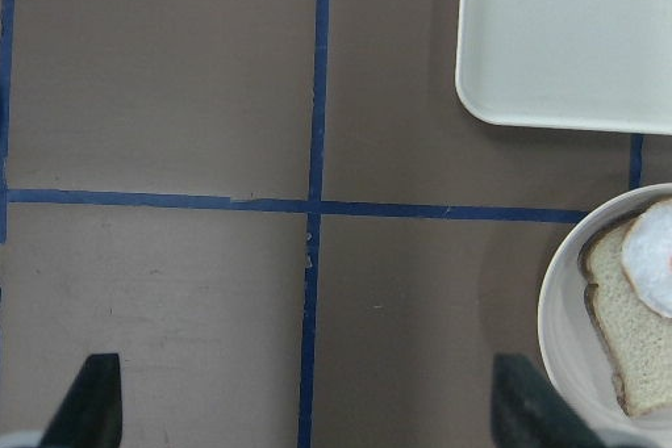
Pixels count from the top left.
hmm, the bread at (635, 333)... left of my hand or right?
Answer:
Right, no doubt.
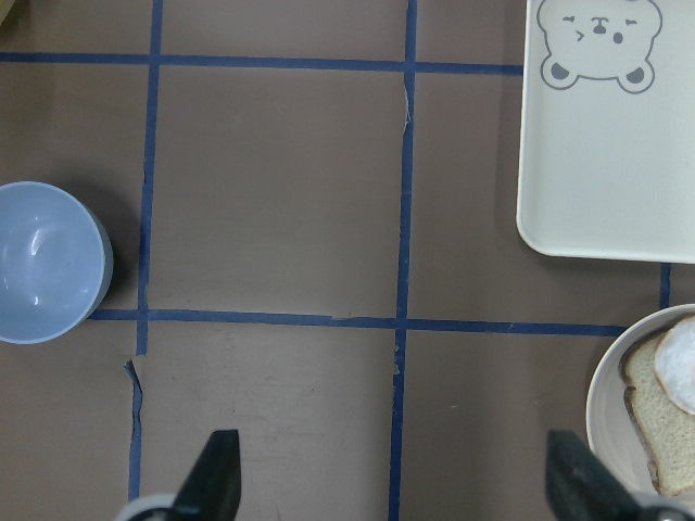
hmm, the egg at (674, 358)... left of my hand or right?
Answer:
Right, no doubt.
